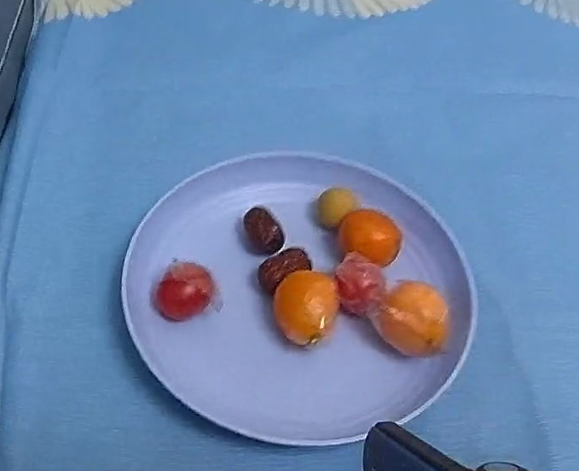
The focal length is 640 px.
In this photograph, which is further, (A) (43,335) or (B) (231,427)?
(A) (43,335)

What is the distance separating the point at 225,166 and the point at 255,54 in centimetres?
17.2

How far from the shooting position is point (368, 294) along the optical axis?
345 mm

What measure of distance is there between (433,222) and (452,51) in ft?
0.78

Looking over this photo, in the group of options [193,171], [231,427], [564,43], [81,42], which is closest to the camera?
[231,427]

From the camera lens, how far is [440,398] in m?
0.33

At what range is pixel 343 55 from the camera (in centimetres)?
53.8

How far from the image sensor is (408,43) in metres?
0.56

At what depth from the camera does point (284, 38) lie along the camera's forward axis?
0.55 meters

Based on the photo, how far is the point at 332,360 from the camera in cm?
34.1

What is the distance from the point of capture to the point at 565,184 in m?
0.46

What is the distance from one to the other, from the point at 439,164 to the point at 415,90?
0.285ft

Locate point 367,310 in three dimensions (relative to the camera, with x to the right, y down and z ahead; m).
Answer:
(0.044, 0.040, 0.345)

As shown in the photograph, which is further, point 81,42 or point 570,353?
point 81,42

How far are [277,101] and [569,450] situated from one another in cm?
32.7

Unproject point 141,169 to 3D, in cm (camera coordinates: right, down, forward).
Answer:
(-10.1, -4.6, 42.8)

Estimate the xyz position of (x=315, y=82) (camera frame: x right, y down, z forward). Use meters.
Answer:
(0.024, -0.125, 0.511)

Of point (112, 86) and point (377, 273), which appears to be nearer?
point (377, 273)

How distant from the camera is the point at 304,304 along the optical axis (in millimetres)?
331

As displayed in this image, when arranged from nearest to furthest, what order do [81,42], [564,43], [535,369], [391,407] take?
[391,407]
[535,369]
[81,42]
[564,43]

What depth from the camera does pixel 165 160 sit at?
0.44 meters

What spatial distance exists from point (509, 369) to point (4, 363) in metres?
0.28

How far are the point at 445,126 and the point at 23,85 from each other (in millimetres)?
338
